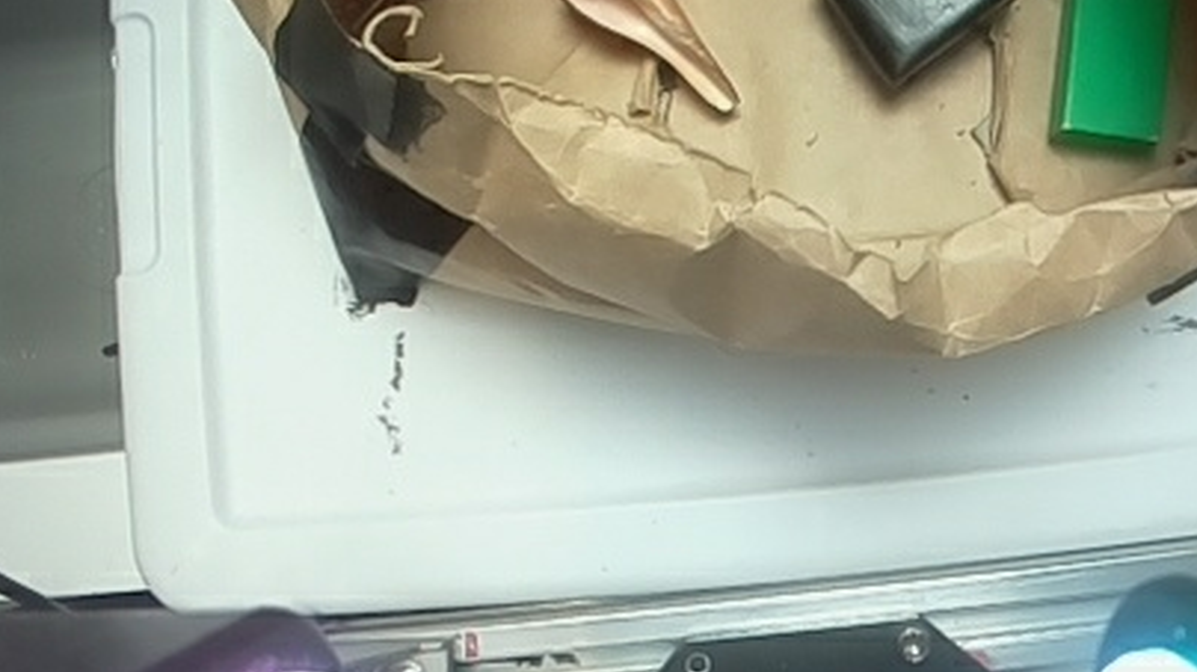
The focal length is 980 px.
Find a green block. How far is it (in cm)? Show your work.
Location: (1118, 1)
Edges: (1063, 36), (1169, 48)
Apparent size = √((1169 - 1063)² + (48 - 36)²) = 107 px
True size ≈ 3.1 cm
Depth = focal length × true size / apparent size = 980 × 3.1 / 107 = 28.4 cm
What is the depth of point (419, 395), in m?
0.290
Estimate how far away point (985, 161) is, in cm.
29.5
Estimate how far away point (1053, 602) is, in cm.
28.4
